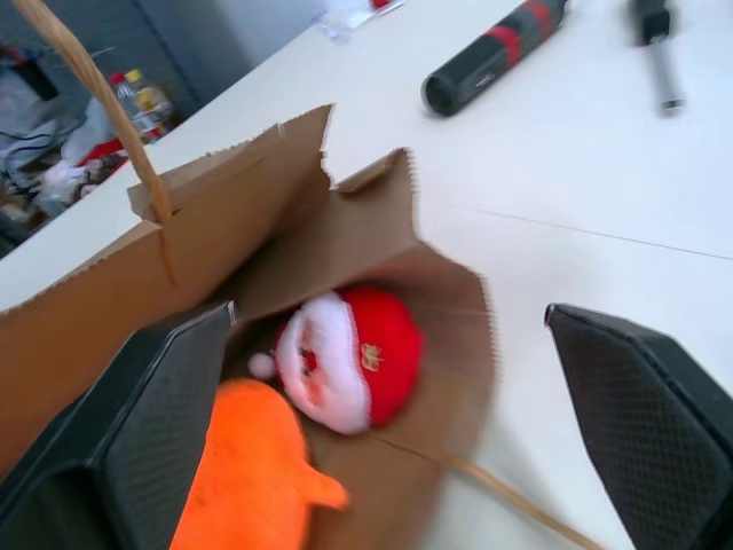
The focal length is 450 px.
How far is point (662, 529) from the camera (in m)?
0.064
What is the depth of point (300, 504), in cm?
15.7
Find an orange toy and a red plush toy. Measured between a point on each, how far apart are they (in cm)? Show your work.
Orange toy: at (255, 487), depth ≈ 15.4 cm
Red plush toy: at (347, 352), depth ≈ 18.5 cm
Offset across the image ≈ 5.1 cm
Depth offset = 18.5 − 15.4 = 3.1 cm
Straight-line distance = √(offset across the image² + depth offset²) = √(5.1² + 3.1²) = 6.0 cm
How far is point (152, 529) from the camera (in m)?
0.064
